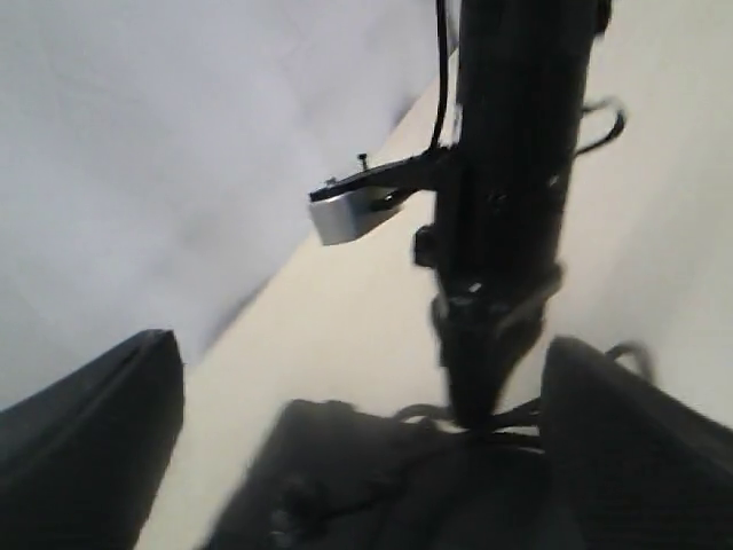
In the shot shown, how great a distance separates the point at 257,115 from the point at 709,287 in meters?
0.457

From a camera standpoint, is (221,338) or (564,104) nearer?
(564,104)

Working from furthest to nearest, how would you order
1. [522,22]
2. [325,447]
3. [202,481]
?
1. [202,481]
2. [325,447]
3. [522,22]

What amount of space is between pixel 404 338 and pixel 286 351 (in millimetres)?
127

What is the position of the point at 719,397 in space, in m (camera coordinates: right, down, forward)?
(0.231, 0.096, 0.370)

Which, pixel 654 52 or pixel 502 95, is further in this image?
pixel 654 52

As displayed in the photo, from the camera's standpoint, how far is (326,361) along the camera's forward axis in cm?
53.0

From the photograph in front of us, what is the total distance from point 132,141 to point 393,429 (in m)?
0.348

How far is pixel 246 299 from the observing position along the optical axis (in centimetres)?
63.8

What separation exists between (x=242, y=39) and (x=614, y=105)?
40.0 centimetres

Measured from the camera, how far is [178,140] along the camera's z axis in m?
0.555

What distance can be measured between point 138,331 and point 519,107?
45.8 centimetres

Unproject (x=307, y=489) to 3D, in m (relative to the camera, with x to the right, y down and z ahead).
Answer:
(-0.038, 0.161, 0.380)

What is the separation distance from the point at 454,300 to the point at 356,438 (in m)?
0.167

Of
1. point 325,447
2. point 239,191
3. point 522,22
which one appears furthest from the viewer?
point 239,191

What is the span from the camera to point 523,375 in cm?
43.6

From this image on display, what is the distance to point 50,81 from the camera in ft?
1.534

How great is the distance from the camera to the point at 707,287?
0.425 m

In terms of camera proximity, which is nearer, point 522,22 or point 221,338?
point 522,22

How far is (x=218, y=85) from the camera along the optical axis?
0.584 m

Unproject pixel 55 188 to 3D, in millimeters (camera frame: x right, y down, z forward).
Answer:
(-256, -50, 472)

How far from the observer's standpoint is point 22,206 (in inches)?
17.80

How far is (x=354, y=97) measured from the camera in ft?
2.362
